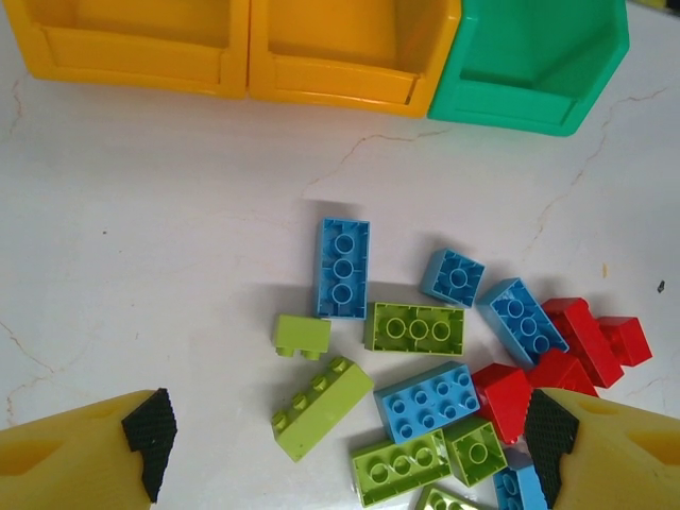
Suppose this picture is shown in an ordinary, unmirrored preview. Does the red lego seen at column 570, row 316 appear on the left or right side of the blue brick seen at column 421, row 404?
right
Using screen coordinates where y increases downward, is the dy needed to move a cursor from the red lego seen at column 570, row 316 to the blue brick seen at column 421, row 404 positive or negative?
positive
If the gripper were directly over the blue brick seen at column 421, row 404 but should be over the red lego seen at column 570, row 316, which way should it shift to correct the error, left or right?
right
